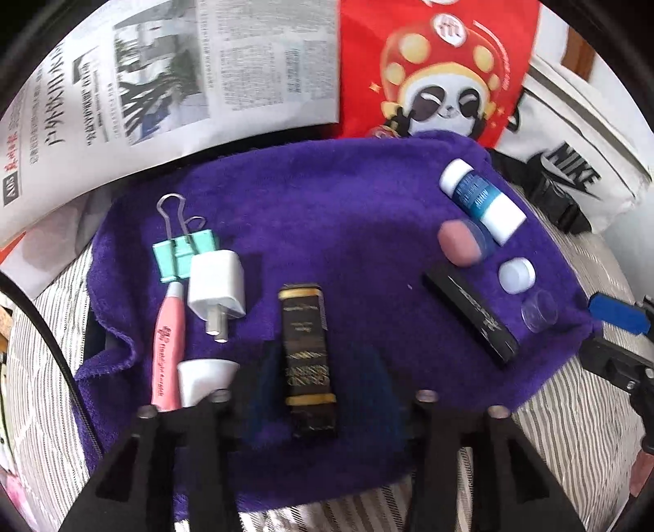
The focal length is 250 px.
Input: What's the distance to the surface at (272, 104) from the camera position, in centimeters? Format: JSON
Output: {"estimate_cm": 13.8}
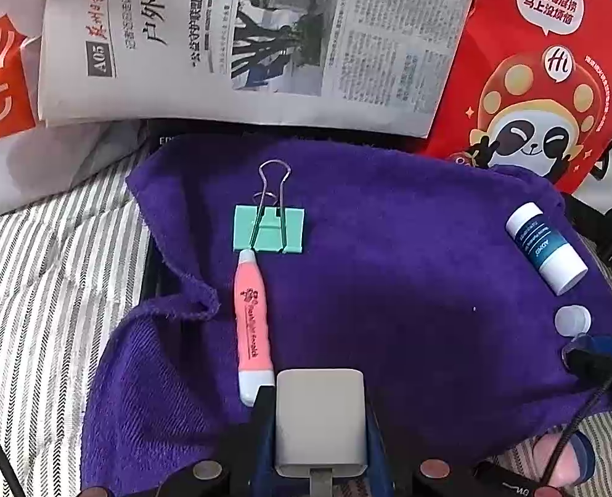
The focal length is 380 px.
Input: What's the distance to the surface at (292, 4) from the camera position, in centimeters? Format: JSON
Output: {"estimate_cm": 19.6}
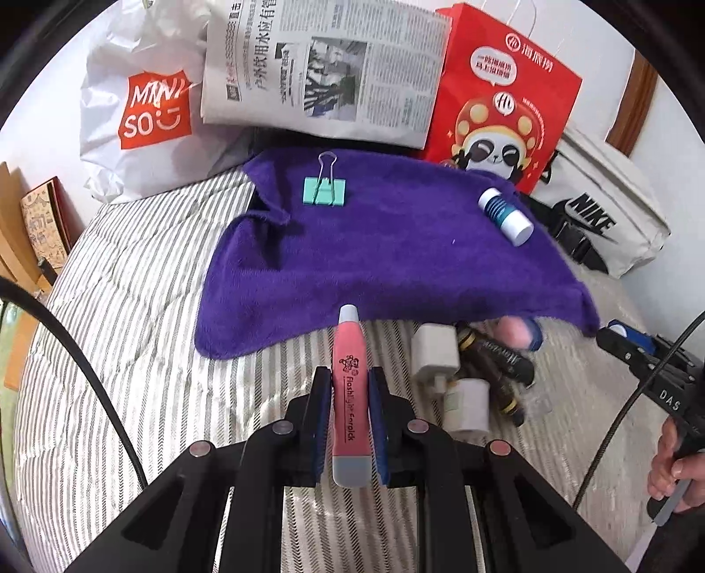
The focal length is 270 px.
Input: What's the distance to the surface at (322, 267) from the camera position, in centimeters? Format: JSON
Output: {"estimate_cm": 20.8}
